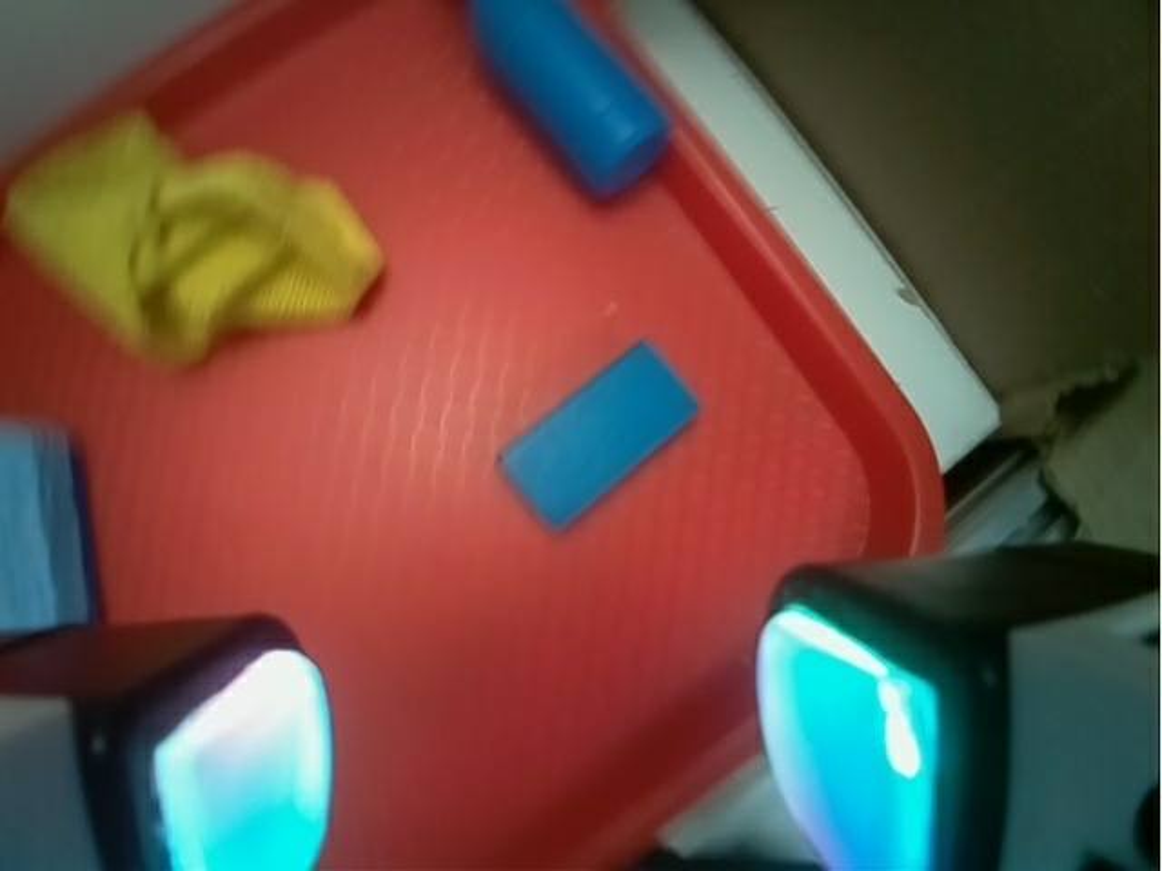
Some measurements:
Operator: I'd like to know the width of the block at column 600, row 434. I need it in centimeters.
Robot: Approx. 3.0 centimeters
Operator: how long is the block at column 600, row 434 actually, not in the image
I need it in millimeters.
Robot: Approx. 61 millimeters
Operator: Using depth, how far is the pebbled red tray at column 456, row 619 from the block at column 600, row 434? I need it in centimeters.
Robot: Approx. 7.5 centimeters
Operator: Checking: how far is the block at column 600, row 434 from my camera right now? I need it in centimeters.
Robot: Approx. 18.7 centimeters
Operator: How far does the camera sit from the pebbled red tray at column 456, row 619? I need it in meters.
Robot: Approx. 0.192 meters
